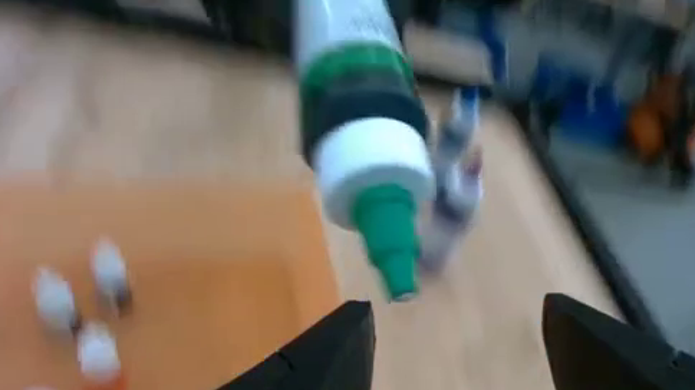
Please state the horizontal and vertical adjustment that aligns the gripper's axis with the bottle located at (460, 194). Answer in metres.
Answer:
right by 0.022 and down by 0.043
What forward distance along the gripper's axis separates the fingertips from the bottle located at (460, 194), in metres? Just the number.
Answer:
0.250
